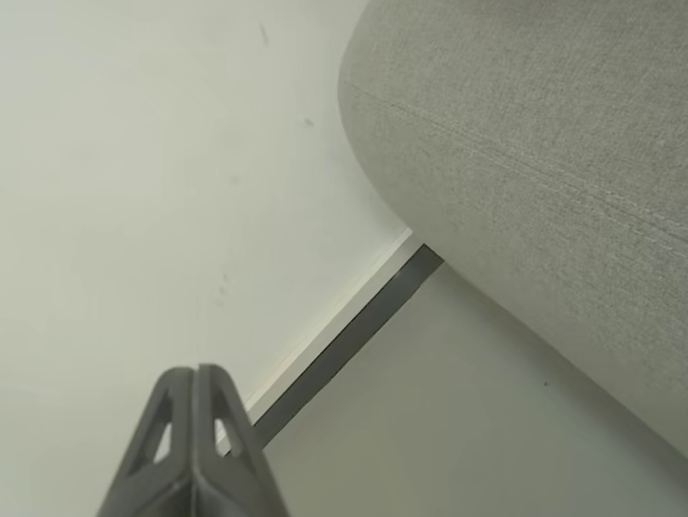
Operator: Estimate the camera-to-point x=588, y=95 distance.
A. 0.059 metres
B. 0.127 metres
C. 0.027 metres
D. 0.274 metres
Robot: D. 0.274 metres
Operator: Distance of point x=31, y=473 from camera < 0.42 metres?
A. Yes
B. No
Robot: B. No
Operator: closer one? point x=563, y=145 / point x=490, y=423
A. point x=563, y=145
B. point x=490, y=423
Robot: A. point x=563, y=145
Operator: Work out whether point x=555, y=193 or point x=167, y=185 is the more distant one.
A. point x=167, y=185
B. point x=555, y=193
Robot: A. point x=167, y=185
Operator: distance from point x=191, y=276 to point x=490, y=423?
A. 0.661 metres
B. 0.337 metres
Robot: B. 0.337 metres
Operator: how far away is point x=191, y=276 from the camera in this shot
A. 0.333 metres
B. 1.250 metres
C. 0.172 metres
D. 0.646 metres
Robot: D. 0.646 metres
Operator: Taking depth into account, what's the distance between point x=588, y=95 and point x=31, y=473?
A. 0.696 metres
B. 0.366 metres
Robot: A. 0.696 metres
